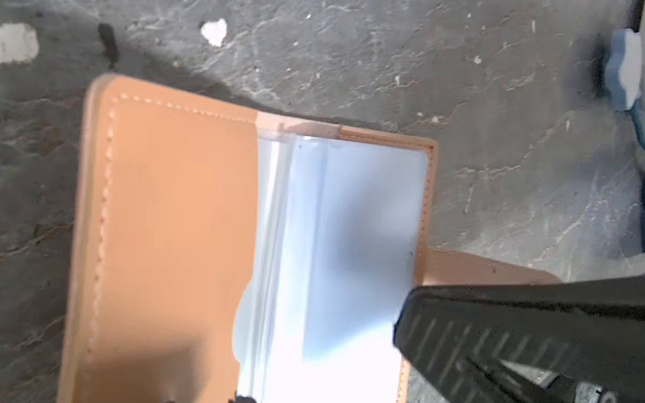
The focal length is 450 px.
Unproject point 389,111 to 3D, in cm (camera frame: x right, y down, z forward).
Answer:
(2.2, -3.2, 17.6)

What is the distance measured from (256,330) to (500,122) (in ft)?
0.556

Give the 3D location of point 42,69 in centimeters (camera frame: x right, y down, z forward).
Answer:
(-5.8, -2.6, 8.1)

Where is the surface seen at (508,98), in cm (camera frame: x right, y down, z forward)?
(8.6, -4.8, 24.9)

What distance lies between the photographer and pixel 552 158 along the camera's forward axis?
11.91 inches

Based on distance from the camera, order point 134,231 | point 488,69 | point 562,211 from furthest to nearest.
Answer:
point 562,211 → point 488,69 → point 134,231

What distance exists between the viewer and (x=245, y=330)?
0.407 feet

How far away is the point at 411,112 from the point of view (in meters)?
0.186

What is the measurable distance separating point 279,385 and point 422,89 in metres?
0.118

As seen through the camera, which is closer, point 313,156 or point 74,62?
point 74,62

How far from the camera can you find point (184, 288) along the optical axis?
94 mm

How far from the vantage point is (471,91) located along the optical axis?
8.64 inches

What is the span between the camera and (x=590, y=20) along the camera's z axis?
31.7 cm

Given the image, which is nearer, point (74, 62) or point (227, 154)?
point (74, 62)

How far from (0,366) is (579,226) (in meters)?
0.358

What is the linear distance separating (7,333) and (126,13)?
0.072m

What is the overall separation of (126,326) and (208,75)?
0.209 feet

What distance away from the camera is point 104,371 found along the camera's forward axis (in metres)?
0.076

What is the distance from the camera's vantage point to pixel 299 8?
0.441 feet

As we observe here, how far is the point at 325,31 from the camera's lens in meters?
0.144

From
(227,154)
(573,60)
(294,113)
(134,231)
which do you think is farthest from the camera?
(573,60)

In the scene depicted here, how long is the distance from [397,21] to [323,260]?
0.086m

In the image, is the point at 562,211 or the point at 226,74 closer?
the point at 226,74
